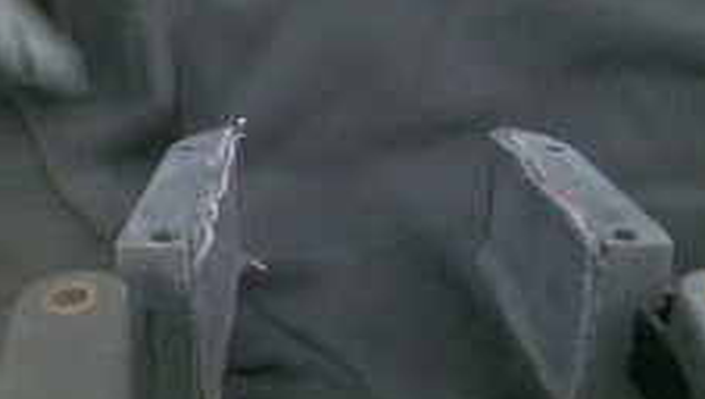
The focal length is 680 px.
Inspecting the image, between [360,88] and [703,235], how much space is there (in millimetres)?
83

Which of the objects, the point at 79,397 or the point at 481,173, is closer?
the point at 79,397

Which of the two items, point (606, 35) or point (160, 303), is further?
point (606, 35)

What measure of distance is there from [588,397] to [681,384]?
1.3 cm

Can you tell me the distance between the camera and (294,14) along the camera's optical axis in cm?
17.7

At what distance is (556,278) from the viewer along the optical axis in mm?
84

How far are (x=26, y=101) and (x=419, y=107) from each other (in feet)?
0.33

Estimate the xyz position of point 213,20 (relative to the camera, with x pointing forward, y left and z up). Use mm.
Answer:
(177, 37, 48)

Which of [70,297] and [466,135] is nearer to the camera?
[70,297]

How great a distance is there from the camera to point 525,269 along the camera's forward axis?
0.307ft

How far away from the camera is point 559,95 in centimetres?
17.0

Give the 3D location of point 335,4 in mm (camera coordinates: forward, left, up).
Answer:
(178, 5, 52)

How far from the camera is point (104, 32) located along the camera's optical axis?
17.6 cm

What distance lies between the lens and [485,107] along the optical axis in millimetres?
169

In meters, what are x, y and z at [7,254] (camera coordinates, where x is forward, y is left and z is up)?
(0.149, 0.078, -0.012)

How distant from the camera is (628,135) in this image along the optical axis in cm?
16.5

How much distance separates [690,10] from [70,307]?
0.16 m

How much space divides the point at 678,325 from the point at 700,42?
11.8 cm

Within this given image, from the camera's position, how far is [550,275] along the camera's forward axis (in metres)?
0.09

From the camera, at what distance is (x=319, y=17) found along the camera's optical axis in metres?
0.18
